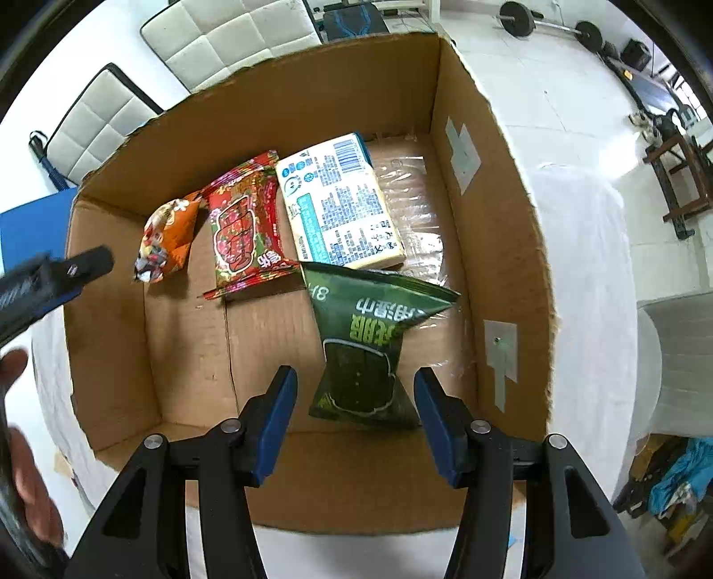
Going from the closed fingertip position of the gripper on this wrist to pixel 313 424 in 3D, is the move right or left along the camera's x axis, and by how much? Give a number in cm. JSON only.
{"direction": "left", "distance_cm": 3.1}

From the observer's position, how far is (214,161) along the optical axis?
0.523ft

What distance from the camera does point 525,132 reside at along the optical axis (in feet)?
0.533

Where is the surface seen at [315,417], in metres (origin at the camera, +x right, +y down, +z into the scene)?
(-0.027, 0.076, 0.168)

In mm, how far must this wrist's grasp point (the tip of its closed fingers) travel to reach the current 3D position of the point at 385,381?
28

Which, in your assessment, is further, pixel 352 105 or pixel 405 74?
pixel 352 105

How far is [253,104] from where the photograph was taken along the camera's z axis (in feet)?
0.384

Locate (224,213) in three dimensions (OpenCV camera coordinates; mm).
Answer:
(-95, -64, 174)

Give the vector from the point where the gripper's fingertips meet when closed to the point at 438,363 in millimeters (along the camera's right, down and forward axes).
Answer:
(50, 2, 34)

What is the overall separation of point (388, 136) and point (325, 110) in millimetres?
55

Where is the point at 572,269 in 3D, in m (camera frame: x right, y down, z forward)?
(0.156, -0.024, 0.153)

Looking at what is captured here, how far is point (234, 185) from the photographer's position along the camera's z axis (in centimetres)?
17.2

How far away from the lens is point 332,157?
0.511ft

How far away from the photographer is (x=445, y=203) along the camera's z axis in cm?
16.6

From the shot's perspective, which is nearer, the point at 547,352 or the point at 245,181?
the point at 547,352

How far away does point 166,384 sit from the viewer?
18.8 cm

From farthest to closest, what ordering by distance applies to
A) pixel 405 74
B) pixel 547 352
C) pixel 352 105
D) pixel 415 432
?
pixel 415 432 → pixel 352 105 → pixel 405 74 → pixel 547 352

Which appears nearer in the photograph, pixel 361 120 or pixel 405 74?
pixel 405 74

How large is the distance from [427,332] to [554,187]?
0.153 metres

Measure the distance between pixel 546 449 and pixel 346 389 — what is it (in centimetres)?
11.5

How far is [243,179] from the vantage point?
171 mm

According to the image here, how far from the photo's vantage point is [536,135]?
0.161 metres

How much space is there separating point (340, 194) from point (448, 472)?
149mm

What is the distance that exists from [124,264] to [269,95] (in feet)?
0.651

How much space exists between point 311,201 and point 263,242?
0.041 metres

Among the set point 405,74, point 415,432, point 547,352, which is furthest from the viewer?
point 415,432

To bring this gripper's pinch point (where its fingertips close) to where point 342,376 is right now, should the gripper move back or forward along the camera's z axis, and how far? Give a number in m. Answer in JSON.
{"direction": "forward", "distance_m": 0.024}
